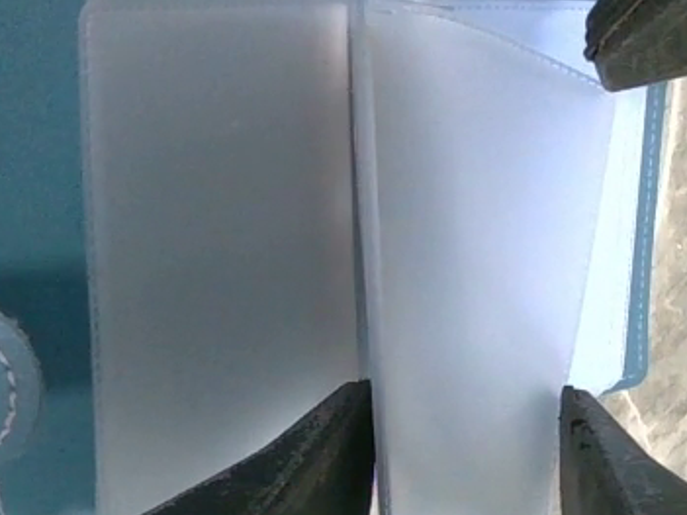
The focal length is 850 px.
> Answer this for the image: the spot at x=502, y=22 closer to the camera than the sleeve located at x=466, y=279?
no
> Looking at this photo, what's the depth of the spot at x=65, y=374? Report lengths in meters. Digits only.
0.150
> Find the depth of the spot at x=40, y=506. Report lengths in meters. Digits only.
0.156
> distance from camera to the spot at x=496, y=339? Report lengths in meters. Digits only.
0.138
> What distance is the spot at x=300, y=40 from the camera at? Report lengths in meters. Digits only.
0.143
